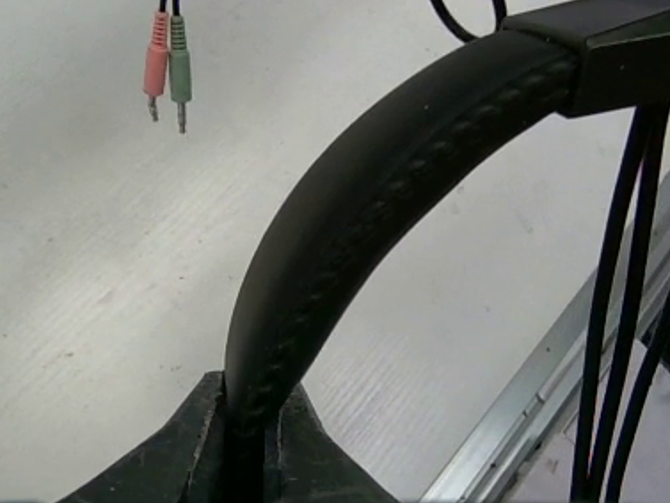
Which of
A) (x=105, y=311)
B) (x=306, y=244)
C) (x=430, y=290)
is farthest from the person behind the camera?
(x=430, y=290)

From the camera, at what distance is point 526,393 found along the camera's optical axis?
0.446m

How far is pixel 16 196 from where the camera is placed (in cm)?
37.2

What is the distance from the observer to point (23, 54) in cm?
39.6

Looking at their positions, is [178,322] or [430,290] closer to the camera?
[178,322]

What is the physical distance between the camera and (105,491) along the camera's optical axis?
80 millimetres

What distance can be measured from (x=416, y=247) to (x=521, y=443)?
0.138m

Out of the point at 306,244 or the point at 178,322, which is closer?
the point at 306,244

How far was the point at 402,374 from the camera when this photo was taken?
0.421 meters

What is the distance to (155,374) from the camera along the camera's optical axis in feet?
1.215

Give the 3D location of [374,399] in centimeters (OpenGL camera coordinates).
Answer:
(2.3, -8.7, -41.0)

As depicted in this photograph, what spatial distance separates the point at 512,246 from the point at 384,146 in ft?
1.266

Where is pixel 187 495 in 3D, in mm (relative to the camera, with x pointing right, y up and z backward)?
(-17, -29, -79)

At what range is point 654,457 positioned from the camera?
1.521ft

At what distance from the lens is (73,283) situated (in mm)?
369

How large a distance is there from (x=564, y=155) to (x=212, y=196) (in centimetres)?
25.5

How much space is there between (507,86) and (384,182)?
2.1 centimetres
